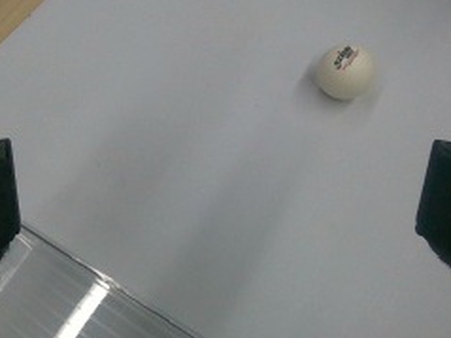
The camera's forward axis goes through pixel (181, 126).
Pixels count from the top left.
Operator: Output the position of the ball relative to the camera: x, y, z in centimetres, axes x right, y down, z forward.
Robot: 11.5, -3.9, 28.5
